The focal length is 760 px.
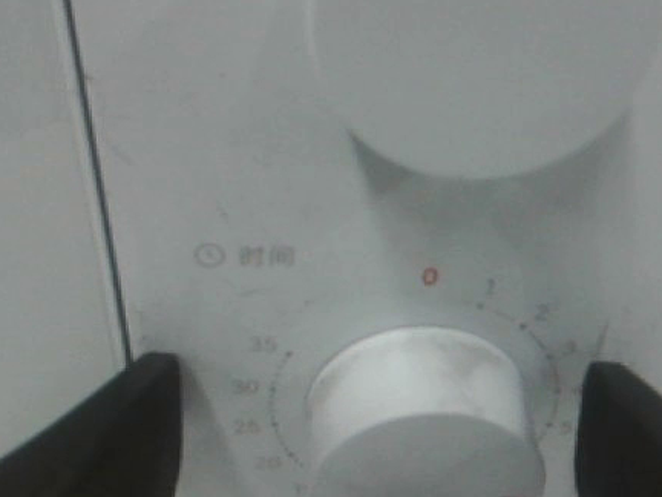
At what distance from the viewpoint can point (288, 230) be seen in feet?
0.357

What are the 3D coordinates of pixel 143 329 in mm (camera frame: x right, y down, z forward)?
(-28, 12, 120)

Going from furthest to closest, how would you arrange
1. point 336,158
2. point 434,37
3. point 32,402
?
point 32,402 → point 336,158 → point 434,37

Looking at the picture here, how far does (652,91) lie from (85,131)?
74mm

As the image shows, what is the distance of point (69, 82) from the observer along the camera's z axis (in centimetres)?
9.8

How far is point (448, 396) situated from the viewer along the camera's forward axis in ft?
0.364

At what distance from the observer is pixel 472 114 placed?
0.082 metres

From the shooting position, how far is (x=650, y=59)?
7.8cm

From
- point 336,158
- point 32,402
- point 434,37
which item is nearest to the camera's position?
point 434,37

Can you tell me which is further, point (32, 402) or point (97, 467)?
point (32, 402)

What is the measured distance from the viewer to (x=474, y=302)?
0.383 feet

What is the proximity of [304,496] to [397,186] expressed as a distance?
2.67 inches

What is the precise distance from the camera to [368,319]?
11.9 cm

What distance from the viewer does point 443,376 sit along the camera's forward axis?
0.372 feet

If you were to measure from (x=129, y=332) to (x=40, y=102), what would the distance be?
0.038 meters

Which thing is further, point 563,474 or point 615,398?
point 563,474

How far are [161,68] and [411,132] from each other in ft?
0.111

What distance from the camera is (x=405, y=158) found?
8.5 cm

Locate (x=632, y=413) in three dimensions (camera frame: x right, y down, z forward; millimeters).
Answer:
(40, 22, 101)

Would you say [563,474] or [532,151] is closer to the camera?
[532,151]

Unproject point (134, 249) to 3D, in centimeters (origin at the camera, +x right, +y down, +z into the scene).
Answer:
(-2.8, 0.0, 11.2)

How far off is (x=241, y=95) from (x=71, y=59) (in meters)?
0.021

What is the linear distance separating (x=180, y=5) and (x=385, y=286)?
49 mm
